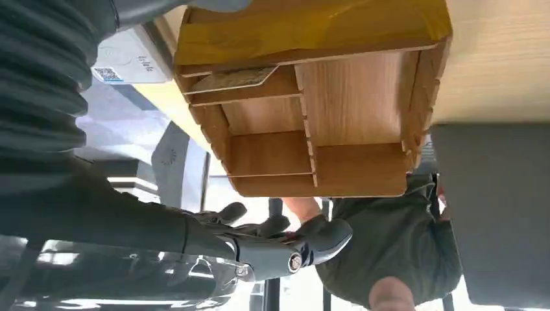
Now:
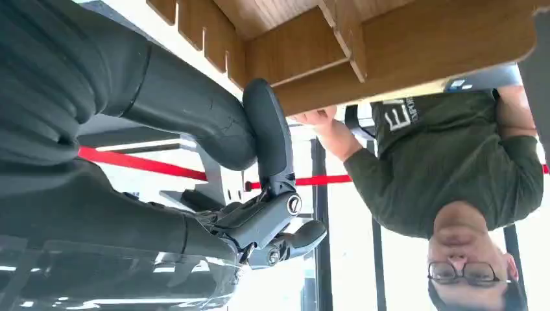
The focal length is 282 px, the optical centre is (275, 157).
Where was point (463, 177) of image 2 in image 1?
[396, 255]
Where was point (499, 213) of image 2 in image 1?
[423, 290]
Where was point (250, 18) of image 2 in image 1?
[243, 124]
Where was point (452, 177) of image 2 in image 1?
[387, 254]
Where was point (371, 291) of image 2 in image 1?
out of view
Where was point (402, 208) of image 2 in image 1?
[343, 278]
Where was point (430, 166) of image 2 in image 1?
[370, 241]
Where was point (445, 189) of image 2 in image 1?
[381, 264]
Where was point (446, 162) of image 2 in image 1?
[383, 239]
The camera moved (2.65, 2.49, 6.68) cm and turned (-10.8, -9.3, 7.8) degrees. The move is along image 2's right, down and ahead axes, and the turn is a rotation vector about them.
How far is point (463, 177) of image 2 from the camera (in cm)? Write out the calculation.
In image 1: (396, 255)
Lens distortion: small
With the camera's turn undone = (396, 255) rotated by (10.8, 9.3, -7.8) degrees = (458, 184)
Parallax in y = 184 - 177 = 7 px, too small to triangulate
Depth ≈ 74.9 cm
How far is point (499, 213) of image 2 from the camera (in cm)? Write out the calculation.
In image 1: (423, 290)
Lens distortion: small
With the camera's turn undone = (423, 290) rotated by (10.8, 9.3, -7.8) degrees = (490, 216)
Parallax in x = 490 - 499 = -9 px, too small to triangulate
Depth ≈ 73.5 cm
